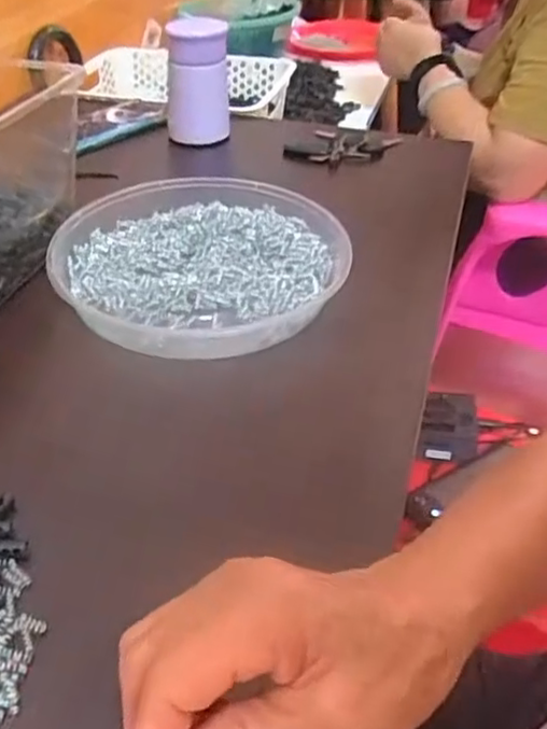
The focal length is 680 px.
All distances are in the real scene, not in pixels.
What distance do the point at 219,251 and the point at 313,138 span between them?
284 millimetres

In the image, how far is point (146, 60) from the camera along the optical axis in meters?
1.050

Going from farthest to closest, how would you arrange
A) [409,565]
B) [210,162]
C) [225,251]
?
[210,162]
[225,251]
[409,565]

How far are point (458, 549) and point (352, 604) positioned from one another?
0.268 feet

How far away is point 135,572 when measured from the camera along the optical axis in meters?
0.487

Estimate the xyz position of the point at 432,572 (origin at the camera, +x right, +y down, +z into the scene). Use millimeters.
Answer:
(60, 80, 278)

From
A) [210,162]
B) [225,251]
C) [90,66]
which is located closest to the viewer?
[225,251]

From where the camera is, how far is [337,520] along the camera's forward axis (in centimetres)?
52.1

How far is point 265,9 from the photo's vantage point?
4.587ft

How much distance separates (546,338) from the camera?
1.139m

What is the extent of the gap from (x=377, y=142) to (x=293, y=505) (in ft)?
1.443

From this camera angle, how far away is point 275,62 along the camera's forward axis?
991 millimetres

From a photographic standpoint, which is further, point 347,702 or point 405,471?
point 405,471

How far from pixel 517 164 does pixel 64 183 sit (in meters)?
0.580

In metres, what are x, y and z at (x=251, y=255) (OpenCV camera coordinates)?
(-0.020, -0.092, 0.571)

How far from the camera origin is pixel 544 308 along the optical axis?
1.084 m

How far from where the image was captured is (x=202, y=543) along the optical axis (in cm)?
50.8

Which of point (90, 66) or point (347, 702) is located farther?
point (90, 66)

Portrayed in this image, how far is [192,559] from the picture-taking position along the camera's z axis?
0.502 metres

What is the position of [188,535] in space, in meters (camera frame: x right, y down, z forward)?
(-0.064, 0.126, 0.506)

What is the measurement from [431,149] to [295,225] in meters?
0.295

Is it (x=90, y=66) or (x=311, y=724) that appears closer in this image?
(x=311, y=724)

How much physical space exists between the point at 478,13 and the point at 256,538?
174.6 centimetres
